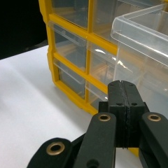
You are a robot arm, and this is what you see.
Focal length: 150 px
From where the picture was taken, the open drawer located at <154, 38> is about 0.091 m away.
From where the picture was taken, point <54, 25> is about 0.341 m away.
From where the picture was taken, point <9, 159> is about 0.326 m away.
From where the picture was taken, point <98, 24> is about 0.254 m away.
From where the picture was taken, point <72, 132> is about 0.367 m away.
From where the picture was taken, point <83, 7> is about 0.263 m away.
